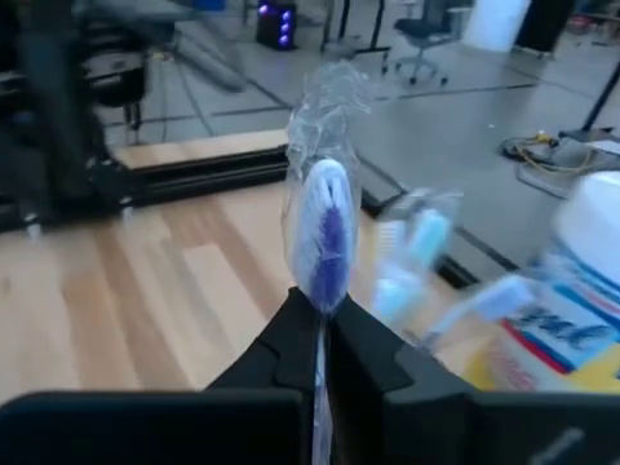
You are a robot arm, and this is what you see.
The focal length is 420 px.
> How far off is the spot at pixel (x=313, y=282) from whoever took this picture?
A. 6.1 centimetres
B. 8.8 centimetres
B. 8.8 centimetres
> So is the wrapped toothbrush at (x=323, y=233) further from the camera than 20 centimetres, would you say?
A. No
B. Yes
A. No
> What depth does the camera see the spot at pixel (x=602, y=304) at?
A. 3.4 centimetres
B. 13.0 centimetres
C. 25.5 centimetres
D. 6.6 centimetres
C. 25.5 centimetres
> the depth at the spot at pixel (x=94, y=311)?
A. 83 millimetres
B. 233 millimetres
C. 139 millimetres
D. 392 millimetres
D. 392 millimetres
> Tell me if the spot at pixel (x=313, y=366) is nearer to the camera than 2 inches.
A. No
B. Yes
A. No
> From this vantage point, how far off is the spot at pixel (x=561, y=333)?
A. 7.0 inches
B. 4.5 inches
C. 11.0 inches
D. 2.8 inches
C. 11.0 inches
